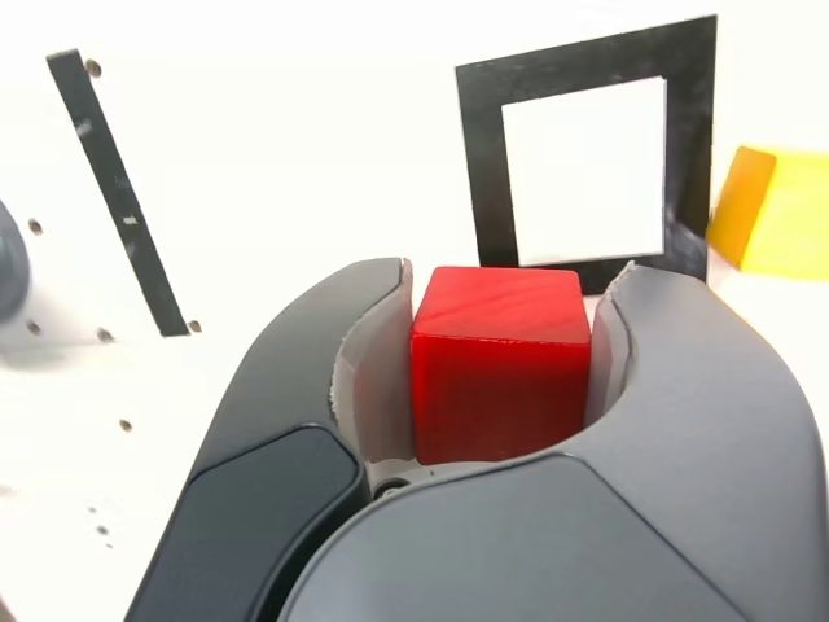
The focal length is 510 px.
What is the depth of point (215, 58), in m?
0.222
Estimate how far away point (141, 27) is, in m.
0.223
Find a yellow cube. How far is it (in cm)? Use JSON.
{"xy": [777, 214], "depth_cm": 16.6}
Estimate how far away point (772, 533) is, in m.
0.052
